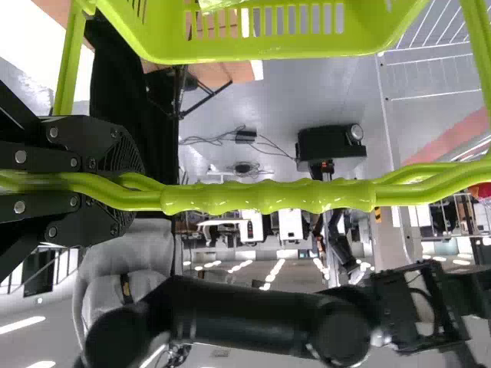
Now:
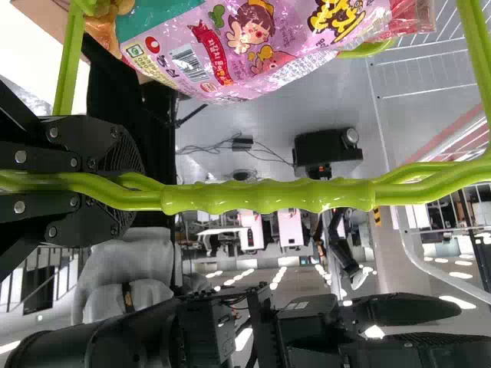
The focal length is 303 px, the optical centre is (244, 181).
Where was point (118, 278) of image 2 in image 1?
[117, 269]
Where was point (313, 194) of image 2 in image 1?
moved
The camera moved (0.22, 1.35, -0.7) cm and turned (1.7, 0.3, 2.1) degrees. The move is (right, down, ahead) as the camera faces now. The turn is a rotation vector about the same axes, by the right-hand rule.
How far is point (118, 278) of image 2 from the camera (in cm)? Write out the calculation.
Match in image 1: (117, 269)
Lens distortion: small
With the camera's turn undone = (117, 269) rotated by (-1.7, -0.3, -2.1) degrees = (117, 284)
Shift in y = 284 − 278 = 6 px, too small to triangulate
Depth by eye ≈ 103.1 cm
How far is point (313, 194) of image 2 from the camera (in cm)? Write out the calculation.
Match in image 1: it moved, so can't triangulate
Depth by eye ≈ 13.1 cm
